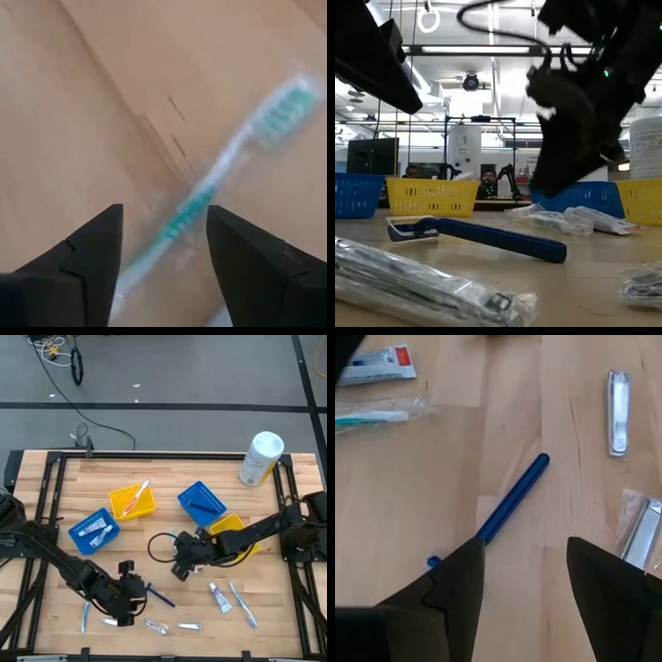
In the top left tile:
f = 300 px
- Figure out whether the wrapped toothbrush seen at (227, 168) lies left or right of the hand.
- Should be right.
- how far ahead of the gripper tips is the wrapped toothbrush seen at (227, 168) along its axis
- It's 4.1cm.
